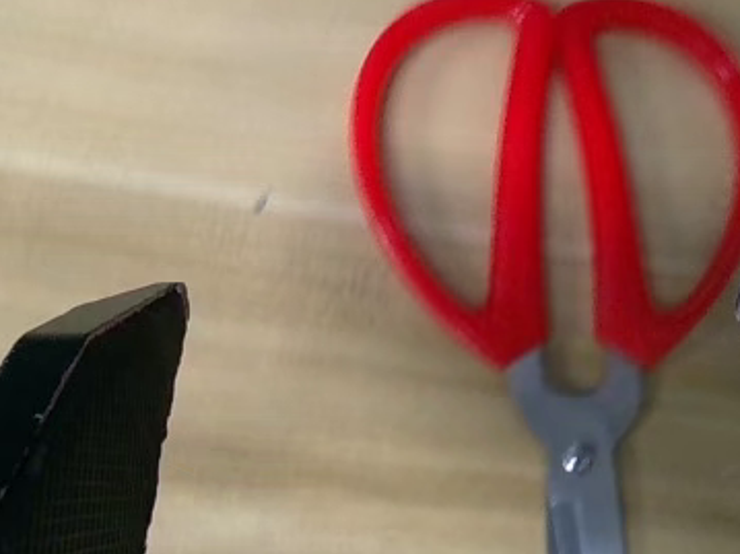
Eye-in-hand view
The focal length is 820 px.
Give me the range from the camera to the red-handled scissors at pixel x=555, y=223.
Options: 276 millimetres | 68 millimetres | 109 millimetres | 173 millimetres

173 millimetres

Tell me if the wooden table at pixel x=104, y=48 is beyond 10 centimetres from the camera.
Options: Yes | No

Yes

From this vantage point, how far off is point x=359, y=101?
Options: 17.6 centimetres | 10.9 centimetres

17.6 centimetres

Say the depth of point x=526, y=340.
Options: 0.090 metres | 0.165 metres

0.165 metres

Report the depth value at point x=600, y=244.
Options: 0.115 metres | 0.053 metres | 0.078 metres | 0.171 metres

0.171 metres

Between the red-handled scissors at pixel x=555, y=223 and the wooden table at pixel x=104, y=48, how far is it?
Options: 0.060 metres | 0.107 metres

0.107 metres

